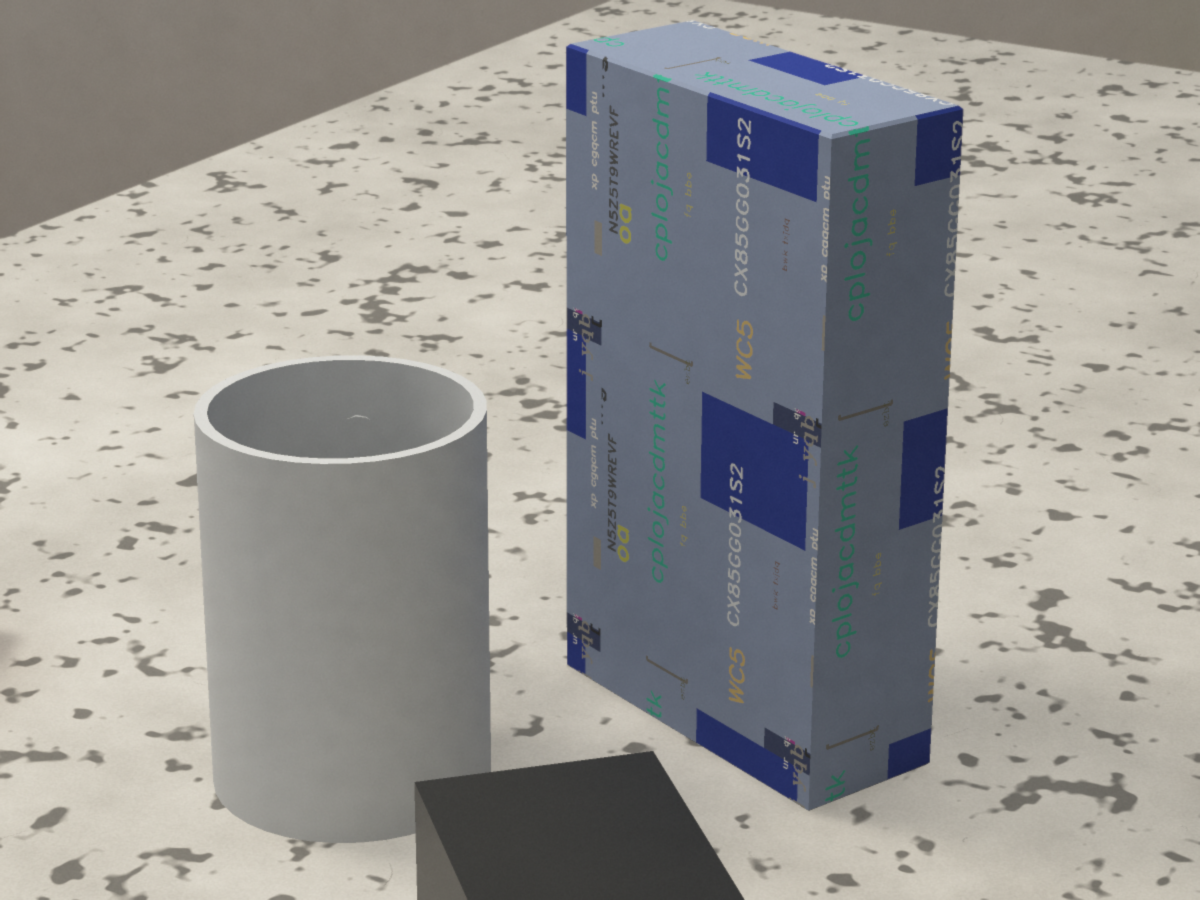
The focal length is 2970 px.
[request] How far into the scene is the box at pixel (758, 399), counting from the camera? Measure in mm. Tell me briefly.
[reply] Looking through the camera, the box at pixel (758, 399) is about 682 mm away.
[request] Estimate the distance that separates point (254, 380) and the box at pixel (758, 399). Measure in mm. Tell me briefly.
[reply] Measured point to point, point (254, 380) and the box at pixel (758, 399) are 121 mm apart.
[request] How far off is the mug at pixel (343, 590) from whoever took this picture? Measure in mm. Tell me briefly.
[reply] The mug at pixel (343, 590) appears at a camera distance of 666 mm.
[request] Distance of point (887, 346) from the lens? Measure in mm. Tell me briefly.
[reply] The depth of point (887, 346) is 671 mm.
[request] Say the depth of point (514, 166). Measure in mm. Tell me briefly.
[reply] Along the camera's viewing axis, point (514, 166) is 1182 mm out.
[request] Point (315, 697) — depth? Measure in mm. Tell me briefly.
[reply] In this image, the depth of point (315, 697) is roughly 677 mm.
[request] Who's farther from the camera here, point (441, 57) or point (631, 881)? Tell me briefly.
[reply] Of point (441, 57) and point (631, 881), the one with the larger depth is point (441, 57).
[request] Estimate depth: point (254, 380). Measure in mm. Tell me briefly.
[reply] The distance from the camera to point (254, 380) is 705 mm.
